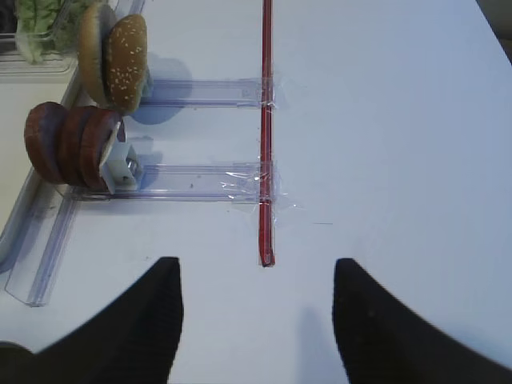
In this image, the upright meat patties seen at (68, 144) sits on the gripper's left.
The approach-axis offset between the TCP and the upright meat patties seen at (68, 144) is 16.3 centimeters.
